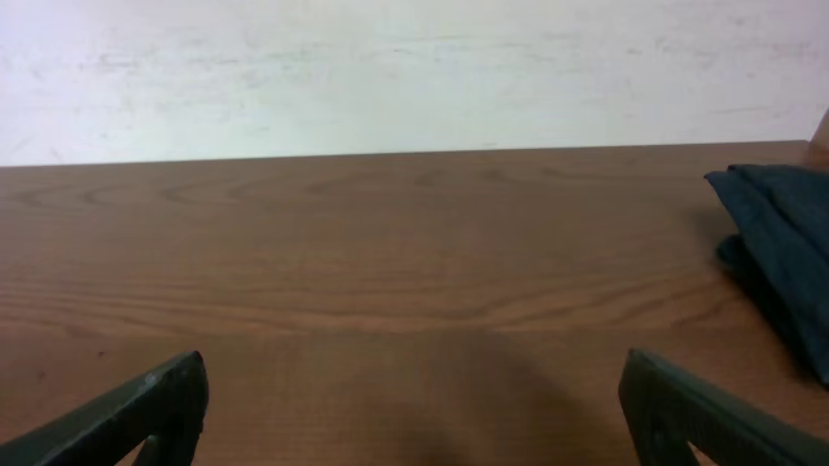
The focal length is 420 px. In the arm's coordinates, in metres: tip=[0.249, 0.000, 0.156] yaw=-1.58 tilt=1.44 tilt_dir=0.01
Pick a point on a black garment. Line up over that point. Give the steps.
Black garment: pixel (775, 194)
Going straight down, the gripper lands: below the picture
Gap right in the picture ≈ 0.270 m
Gap up in the picture ≈ 0.224 m
Picture right, in the arm's axes = (cos(yaw), sin(yaw)) = (cos(-1.58), sin(-1.58)) = (-0.009, -1.000)
Picture up, in the arm's axes = (-sin(yaw), cos(yaw)) = (1.000, -0.009)
Move = gap right × picture right + gap up × picture up = 0.270 × (-0.009, -1.000) + 0.224 × (1.000, -0.009) = (0.222, -0.272) m
Goal = tip + move = (0.249, 0.000) + (0.222, -0.272) = (0.471, -0.272) m
Distance to move = √(0.222² + (-0.272)²) = 0.351 m
Lined up to begin with (within 0.02 m)? 0.351 ≥ 0.02, so no
